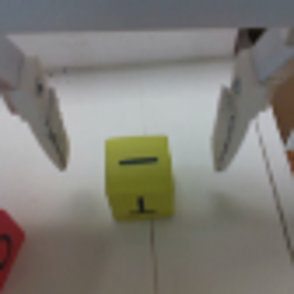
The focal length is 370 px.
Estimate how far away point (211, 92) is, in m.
0.26
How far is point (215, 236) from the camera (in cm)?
20.6
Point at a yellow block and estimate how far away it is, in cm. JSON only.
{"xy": [138, 183], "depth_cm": 18.5}
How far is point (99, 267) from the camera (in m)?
0.20
